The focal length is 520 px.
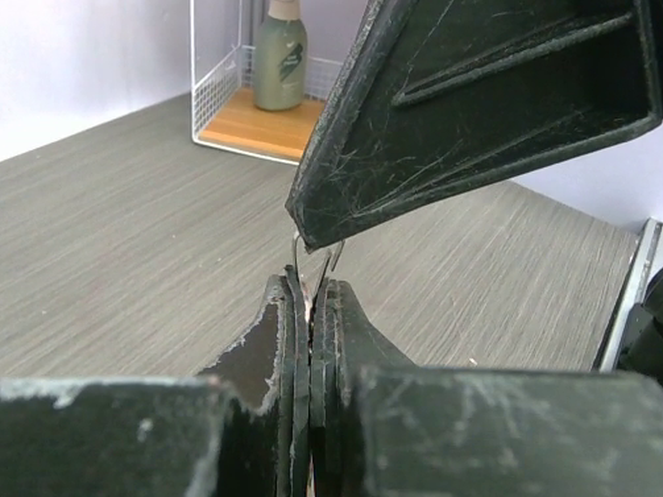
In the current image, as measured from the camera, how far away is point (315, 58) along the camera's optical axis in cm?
83.9

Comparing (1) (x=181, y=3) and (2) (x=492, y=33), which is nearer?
(2) (x=492, y=33)

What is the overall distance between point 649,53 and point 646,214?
745 millimetres

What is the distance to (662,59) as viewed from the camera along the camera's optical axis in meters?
0.10

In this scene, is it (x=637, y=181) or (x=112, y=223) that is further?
(x=637, y=181)

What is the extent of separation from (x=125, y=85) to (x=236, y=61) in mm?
182

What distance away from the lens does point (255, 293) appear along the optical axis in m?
0.53

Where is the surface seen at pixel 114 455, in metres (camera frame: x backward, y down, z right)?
(-0.032, 0.013, -0.013)

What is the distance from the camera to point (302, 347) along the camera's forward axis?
98 millimetres

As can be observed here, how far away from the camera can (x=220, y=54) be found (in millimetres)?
821

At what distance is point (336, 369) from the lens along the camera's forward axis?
0.270 feet

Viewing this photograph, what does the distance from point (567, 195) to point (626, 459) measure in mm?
817

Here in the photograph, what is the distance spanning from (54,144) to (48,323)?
0.33 m

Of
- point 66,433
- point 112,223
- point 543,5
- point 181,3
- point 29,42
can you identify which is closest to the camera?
point 66,433

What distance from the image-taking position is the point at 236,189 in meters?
0.66

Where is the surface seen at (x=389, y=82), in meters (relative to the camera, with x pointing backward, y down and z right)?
(-0.106, -0.034, 0.012)

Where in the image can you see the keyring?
(314, 256)

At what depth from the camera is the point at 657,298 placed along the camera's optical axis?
0.44 m
